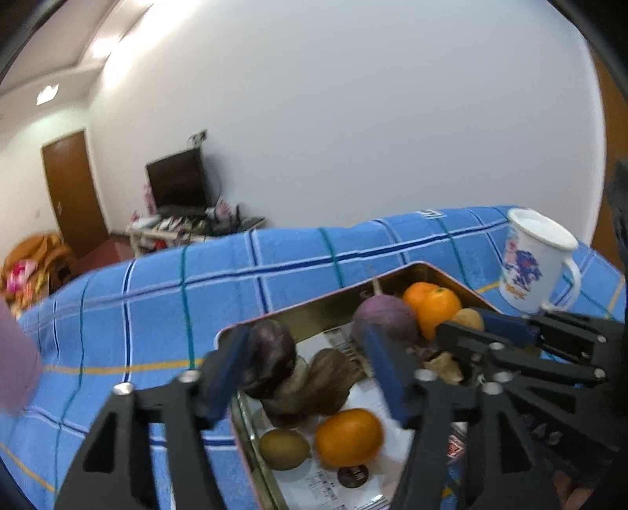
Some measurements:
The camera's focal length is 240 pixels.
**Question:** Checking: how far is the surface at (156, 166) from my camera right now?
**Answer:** Roughly 155.8 centimeters.

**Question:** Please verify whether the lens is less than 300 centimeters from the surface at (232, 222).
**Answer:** Yes.

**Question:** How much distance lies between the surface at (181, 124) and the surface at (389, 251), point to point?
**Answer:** Roughly 192.9 centimeters.

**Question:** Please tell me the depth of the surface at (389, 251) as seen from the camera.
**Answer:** Roughly 25.0 centimeters.

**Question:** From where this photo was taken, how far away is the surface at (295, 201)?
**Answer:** Roughly 137.4 centimeters.

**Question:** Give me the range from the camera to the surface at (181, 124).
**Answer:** Roughly 142.7 centimeters.

